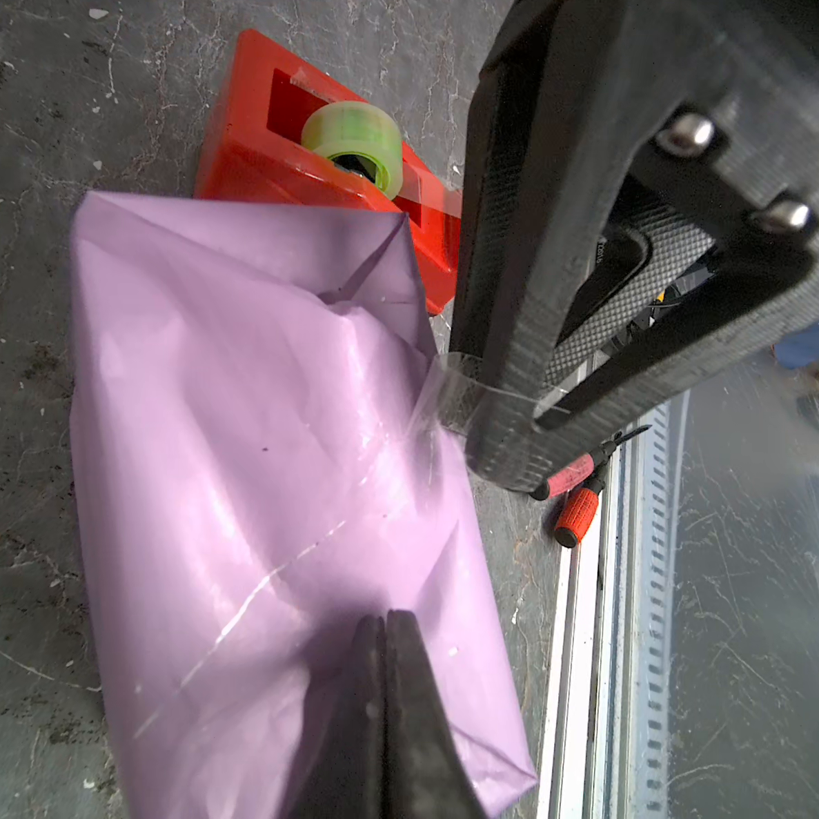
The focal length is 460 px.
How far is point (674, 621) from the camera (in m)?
0.366
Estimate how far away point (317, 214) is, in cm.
10.7
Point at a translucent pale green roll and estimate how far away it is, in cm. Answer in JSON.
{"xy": [348, 133], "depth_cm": 19.9}
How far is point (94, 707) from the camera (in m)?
0.169
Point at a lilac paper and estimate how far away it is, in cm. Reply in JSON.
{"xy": [274, 515], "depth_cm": 8.8}
